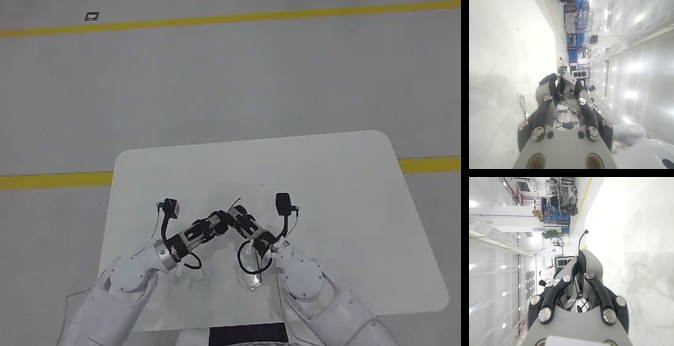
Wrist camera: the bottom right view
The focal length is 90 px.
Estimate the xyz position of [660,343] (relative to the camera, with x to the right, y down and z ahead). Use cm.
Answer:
(17.5, 16.0, 16.4)

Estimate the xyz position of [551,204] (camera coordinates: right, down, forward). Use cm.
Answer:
(-92.8, -273.3, 391.3)

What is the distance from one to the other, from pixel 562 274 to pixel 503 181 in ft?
26.214

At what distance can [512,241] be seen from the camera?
20.746 ft

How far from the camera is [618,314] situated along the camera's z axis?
61 millimetres

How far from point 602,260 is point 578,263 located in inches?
10.86

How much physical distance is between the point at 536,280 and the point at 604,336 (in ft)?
25.146

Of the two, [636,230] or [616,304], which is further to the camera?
[636,230]

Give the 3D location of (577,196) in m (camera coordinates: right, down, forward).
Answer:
(0.246, -2.544, 3.083)

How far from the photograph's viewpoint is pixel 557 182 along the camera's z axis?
304.0cm

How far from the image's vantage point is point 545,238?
18.645ft

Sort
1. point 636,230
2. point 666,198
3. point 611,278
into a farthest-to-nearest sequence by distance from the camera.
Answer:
point 611,278 > point 636,230 > point 666,198

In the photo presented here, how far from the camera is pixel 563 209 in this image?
3570 millimetres

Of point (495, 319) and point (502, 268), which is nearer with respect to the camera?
point (495, 319)

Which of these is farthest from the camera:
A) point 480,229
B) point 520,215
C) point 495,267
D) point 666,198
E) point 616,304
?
point 495,267

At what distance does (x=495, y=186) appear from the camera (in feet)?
15.518

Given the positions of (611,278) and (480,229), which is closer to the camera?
(611,278)

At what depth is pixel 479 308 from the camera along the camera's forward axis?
4.297 m

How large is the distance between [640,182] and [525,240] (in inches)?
308.86

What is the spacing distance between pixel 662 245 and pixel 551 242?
22.126 feet

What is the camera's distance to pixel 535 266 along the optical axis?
7229mm

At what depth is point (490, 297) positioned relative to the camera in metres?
4.820

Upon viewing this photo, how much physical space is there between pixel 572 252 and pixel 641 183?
14.048 ft
